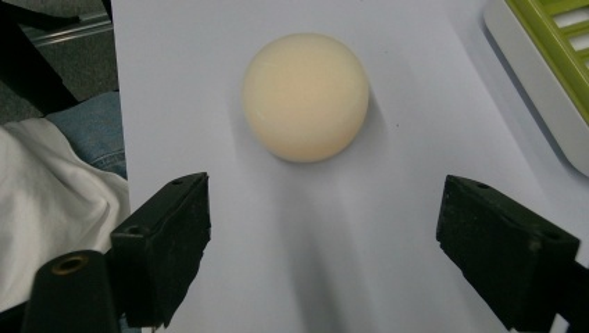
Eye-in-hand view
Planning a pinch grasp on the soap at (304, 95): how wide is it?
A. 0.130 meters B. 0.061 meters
B
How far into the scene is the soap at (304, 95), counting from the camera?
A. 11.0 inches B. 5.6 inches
B
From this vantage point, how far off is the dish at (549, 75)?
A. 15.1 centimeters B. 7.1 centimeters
A
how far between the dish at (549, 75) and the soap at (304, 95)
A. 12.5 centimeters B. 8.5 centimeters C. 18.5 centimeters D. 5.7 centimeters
A
